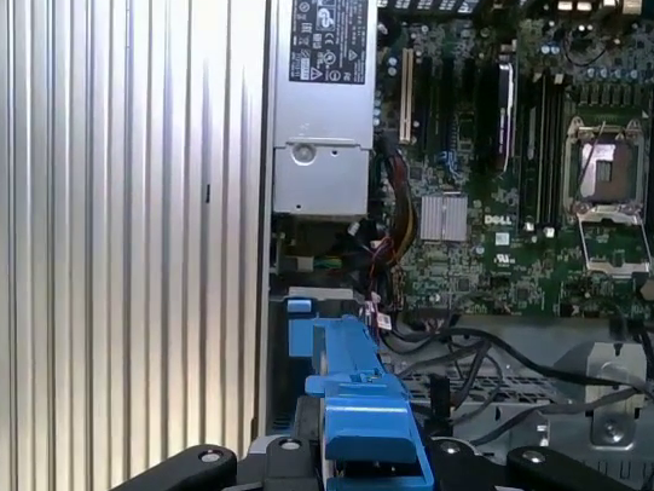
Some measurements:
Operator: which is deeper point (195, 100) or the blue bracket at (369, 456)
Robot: Point (195, 100).
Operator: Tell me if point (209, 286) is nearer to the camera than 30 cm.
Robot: No.
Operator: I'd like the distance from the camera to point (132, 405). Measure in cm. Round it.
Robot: 49 cm.
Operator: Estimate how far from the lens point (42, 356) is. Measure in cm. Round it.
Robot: 49 cm.
